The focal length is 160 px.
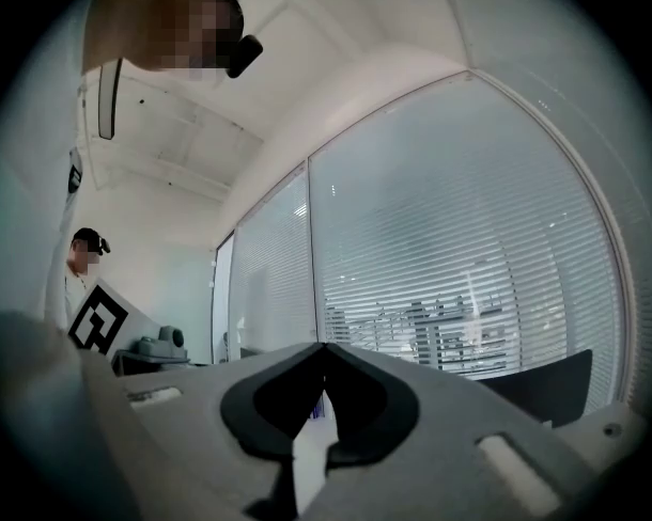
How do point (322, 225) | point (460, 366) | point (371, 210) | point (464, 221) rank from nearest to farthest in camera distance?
point (460, 366)
point (464, 221)
point (371, 210)
point (322, 225)

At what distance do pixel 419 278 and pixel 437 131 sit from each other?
625mm

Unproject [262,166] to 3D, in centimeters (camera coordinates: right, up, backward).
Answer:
(-71.0, 105.7, -158.3)

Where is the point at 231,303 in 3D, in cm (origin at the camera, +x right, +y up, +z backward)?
(-93.0, -42.6, -142.8)

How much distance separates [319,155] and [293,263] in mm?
731

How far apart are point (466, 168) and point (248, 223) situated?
1.647 meters

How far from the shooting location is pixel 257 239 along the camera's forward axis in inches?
50.12

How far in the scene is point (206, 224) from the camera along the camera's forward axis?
7.476ft

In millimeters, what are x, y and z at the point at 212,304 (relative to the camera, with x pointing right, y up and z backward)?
(-1648, -643, -2013)

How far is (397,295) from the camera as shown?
52.3 cm

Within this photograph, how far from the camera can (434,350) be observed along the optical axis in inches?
15.93

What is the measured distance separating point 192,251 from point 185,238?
24.4cm

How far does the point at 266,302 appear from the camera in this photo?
3.339 ft

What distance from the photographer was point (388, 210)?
596 mm

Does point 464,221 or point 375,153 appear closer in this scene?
point 464,221

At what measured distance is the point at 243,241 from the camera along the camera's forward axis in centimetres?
147.4

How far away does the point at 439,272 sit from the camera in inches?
17.55

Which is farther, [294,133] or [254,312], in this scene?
[294,133]

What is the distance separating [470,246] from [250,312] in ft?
4.398

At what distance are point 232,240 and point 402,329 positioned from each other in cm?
196.5

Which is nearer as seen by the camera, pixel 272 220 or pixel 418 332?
pixel 418 332

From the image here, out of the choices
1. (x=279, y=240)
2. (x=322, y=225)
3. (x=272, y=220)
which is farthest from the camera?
(x=272, y=220)

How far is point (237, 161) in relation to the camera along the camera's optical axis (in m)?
2.061
